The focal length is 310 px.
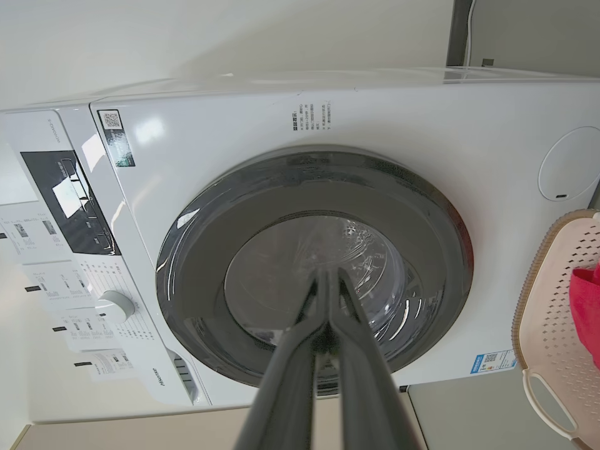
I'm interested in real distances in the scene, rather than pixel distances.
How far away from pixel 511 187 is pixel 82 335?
114.5cm

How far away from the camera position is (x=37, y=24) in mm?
644

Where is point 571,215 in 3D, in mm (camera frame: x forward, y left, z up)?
(354, -343, 12)

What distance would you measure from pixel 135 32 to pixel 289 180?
1.872 feet

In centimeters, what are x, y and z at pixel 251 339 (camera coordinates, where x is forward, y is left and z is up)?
(54.5, 8.5, -20.3)

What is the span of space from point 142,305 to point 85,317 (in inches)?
21.29

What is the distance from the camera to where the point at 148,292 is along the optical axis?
1.636ft

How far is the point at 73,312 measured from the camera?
89.4 centimetres

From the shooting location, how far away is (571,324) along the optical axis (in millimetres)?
433

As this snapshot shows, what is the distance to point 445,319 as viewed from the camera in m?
0.502

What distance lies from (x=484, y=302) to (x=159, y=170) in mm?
570

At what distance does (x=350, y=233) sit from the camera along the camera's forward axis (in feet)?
1.536

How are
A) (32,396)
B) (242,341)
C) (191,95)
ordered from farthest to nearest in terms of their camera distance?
1. (32,396)
2. (242,341)
3. (191,95)

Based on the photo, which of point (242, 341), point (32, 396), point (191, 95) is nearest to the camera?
point (191, 95)

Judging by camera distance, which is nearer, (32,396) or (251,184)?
(251,184)

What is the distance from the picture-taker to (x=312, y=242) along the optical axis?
0.479 metres

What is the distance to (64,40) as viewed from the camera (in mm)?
660

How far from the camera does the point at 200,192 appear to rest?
1.341 feet

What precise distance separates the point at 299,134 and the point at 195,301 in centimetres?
28.8

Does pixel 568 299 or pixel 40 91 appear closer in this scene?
pixel 568 299

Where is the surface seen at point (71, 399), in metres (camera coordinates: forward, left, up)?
(1.122, 0.823, -0.627)

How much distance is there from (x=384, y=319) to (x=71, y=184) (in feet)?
1.697

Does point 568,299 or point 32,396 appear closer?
point 568,299
